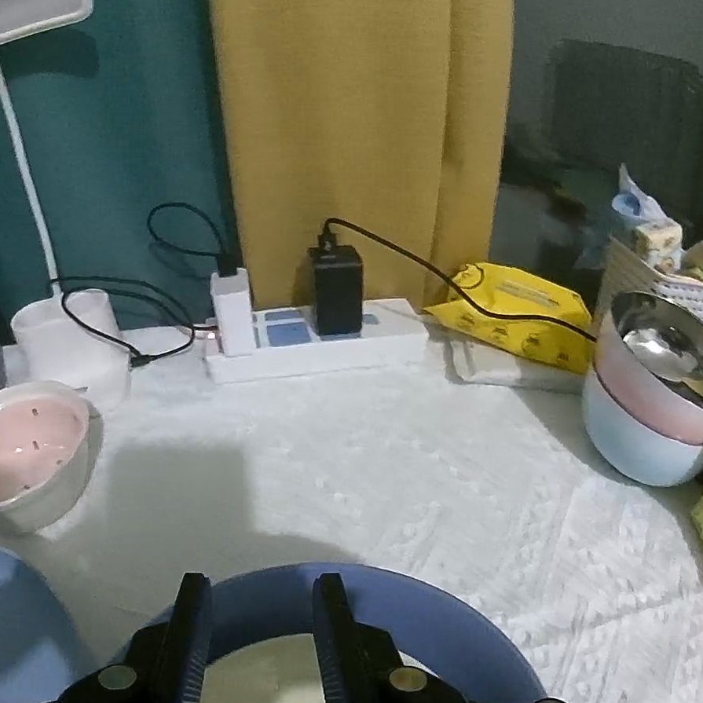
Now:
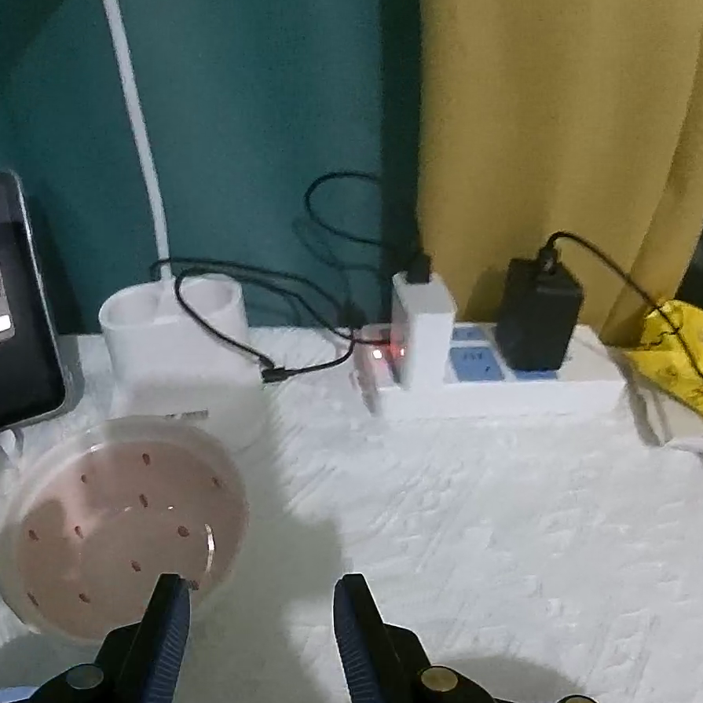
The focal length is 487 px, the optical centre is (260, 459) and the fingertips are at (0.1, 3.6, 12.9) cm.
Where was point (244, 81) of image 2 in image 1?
[100, 147]
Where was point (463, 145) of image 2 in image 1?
[252, 170]
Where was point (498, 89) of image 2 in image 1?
[272, 122]
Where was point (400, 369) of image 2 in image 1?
[222, 342]
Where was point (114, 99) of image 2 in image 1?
[14, 168]
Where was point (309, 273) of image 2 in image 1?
[165, 283]
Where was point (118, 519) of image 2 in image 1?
[17, 456]
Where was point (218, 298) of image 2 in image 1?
[90, 303]
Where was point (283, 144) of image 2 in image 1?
[134, 188]
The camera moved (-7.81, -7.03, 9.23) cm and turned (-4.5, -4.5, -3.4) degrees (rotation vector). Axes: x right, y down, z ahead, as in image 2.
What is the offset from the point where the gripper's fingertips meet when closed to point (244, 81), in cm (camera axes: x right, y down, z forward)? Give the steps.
In image 1: (100, 147)
Lens distortion: too large to triangulate
Estimated depth: about 21.5 cm
Right of the camera: about -0.9 cm
Down from the camera: about -21.5 cm
Offset = (right, down, depth) - fingertips = (-0.9, -21.5, 21.5) - (0.1, 3.6, 12.9) = (-1.0, -25.1, 8.6) cm
Between the fingers? no
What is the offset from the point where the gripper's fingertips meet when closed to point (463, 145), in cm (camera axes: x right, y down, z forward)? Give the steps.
In image 1: (252, 170)
Lens distortion: too large to triangulate
Estimated depth: about 21.3 cm
Right of the camera: about 11.3 cm
Down from the camera: about -17.5 cm
Offset = (right, down, depth) - fingertips = (11.3, -17.5, 21.3) - (0.1, 3.6, 12.9) = (11.2, -21.1, 8.4) cm
Between the fingers? no
